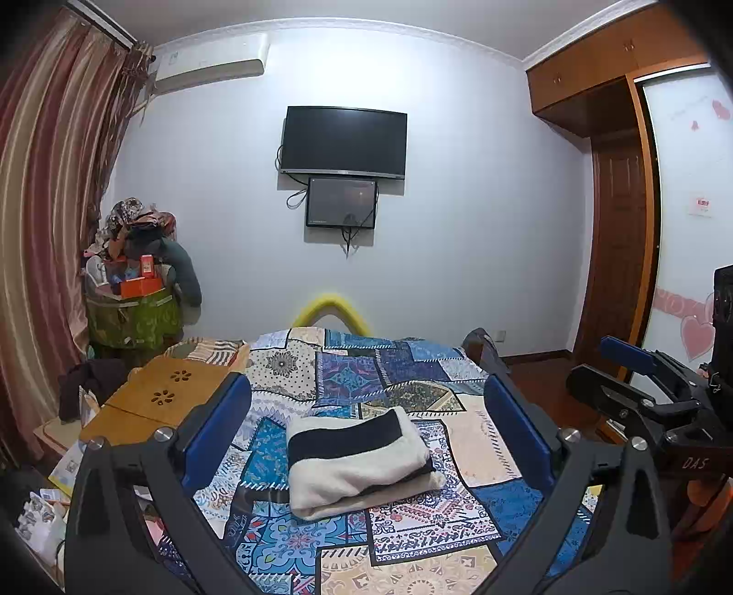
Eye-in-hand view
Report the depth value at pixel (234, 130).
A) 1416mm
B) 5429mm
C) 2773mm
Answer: A
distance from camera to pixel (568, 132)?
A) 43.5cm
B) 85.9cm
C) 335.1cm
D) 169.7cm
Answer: D
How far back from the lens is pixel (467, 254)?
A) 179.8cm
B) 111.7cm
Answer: A
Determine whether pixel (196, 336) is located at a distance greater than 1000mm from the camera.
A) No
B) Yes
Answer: B
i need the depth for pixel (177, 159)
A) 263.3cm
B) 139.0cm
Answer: B
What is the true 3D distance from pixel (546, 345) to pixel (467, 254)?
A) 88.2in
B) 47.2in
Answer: B
